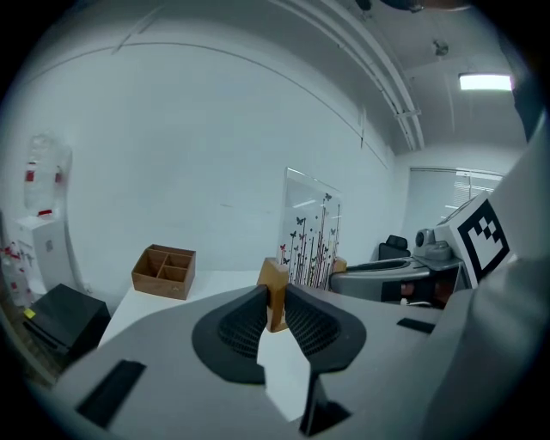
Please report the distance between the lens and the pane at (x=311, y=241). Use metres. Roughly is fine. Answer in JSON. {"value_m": 0.12}
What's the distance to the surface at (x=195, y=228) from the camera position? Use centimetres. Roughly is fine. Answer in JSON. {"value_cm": 64}
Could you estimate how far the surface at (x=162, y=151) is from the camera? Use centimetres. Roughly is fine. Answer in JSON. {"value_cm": 50}
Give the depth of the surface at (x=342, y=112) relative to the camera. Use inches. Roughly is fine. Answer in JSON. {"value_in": 39}
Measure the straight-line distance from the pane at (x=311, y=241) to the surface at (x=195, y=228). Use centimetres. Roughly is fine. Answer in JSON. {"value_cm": 71}
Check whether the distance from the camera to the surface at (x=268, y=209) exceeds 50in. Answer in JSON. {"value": false}
